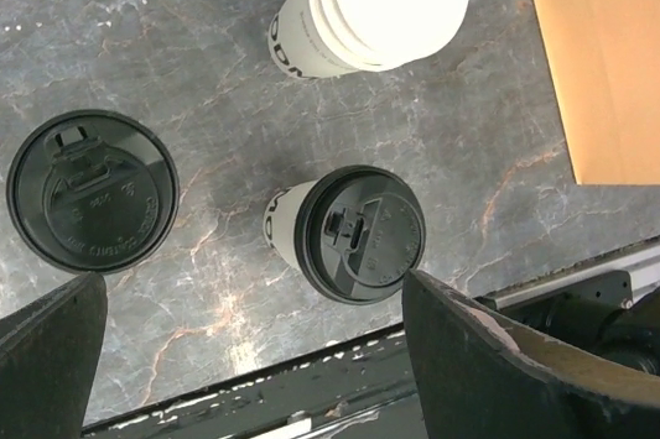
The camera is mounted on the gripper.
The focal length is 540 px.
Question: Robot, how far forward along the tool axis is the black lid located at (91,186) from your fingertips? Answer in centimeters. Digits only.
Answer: 10.9

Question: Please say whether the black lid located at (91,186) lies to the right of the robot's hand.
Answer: No.

